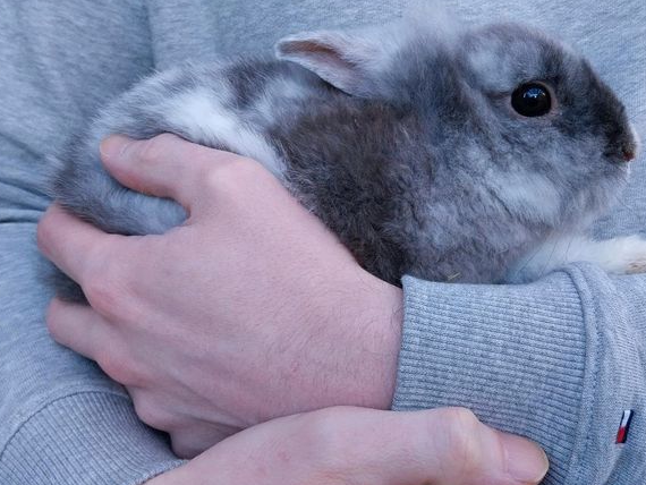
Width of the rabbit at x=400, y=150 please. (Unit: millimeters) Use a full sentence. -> A grasp on the rabbit at x=400, y=150 requires a jaw opening of about 95mm.
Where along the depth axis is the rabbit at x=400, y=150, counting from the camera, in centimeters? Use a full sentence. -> From the viewpoint of this photo, the rabbit at x=400, y=150 is 45.7cm away.
